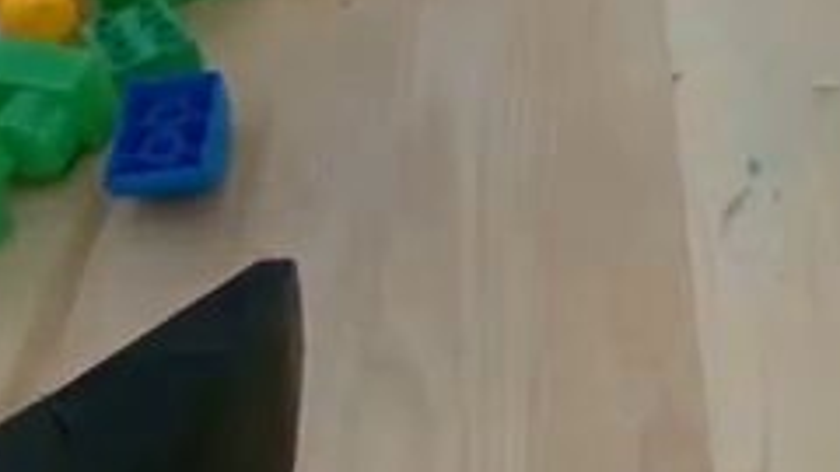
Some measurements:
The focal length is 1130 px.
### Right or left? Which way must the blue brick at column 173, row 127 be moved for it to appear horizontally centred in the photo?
Right

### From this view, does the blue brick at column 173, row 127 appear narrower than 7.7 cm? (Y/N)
Y

